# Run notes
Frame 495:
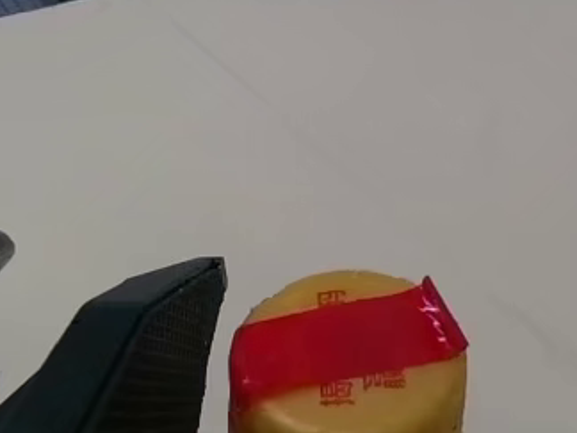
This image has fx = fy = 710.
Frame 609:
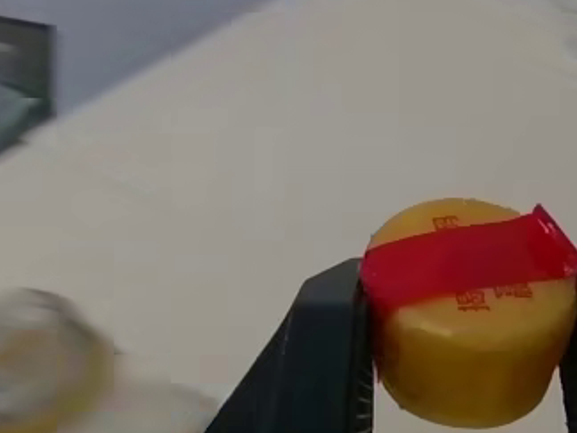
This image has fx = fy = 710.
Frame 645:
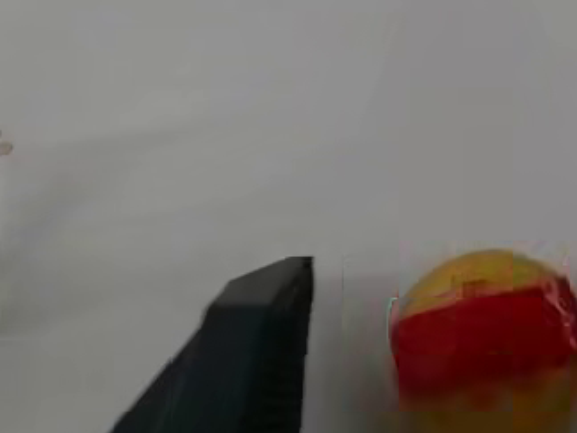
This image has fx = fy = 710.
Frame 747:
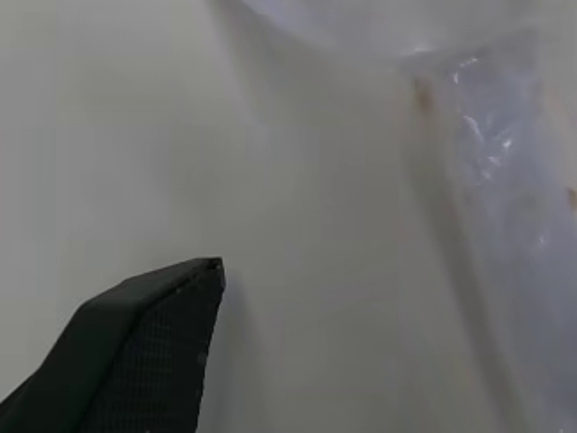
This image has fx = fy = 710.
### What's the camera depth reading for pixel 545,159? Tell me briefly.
I'd estimate 12 cm.

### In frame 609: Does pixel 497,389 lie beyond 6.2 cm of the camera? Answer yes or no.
Yes.

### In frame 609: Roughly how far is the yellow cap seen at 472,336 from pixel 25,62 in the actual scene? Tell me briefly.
Somewhere around 94 cm.

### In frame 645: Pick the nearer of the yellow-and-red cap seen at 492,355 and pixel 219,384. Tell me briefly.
Pretty sure it's pixel 219,384.

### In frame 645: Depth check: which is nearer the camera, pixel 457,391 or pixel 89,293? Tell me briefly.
I'd say pixel 457,391.

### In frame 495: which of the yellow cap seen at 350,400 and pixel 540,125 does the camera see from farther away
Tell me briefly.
pixel 540,125

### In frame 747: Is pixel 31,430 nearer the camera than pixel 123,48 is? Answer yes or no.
Yes.

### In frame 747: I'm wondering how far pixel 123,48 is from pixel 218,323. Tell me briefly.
Approximately 5 cm.

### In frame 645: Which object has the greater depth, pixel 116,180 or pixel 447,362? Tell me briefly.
Pixel 116,180 sits farther back.

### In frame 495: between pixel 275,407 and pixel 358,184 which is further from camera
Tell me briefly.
Pixel 358,184 is more distant.

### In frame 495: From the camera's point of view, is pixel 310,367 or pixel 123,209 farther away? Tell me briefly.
Pixel 123,209 is further away.

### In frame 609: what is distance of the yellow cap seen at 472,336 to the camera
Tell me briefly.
I'd say 8 cm.

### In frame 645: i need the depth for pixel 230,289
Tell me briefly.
Looks like 8 cm.

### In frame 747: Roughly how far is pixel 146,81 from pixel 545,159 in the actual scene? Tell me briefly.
They're about 7 cm apart.

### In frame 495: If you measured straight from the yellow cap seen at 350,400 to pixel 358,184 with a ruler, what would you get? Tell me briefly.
Roughly 31 cm in a straight line.

